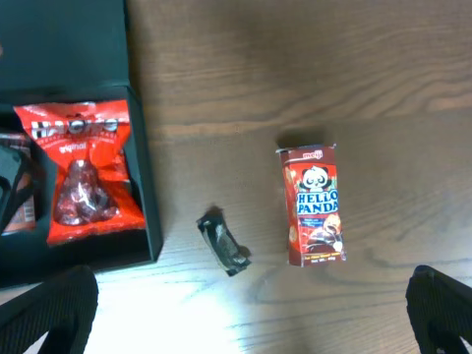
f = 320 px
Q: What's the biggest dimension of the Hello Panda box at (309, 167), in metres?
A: 0.139 m
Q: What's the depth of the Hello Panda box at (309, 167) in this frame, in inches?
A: 14.8 in
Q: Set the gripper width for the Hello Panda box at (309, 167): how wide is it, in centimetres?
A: 6.0 cm
